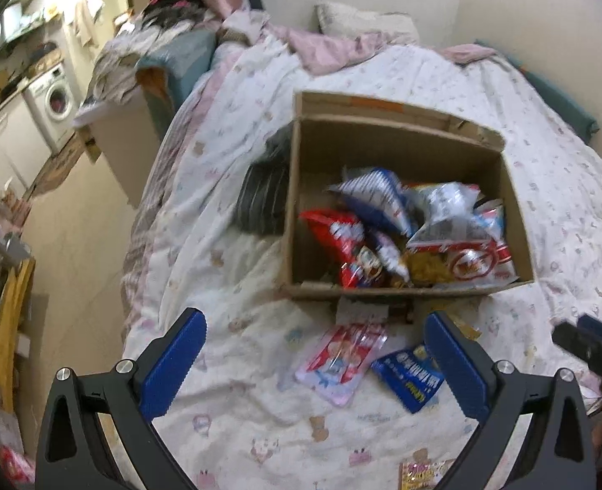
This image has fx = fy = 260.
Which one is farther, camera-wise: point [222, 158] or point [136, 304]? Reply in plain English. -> Point [222, 158] lies farther out.
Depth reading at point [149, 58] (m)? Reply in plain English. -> It's 0.302 metres away.
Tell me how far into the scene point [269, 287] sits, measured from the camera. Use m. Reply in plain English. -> Somewhere near 0.292 metres.
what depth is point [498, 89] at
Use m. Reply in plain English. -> I'd estimate 0.633 metres.
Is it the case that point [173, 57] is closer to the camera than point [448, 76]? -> Yes
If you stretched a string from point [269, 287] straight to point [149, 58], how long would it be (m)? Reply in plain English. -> Roughly 0.434 metres.
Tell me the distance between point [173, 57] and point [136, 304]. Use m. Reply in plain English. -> About 0.424 metres, straight-line.
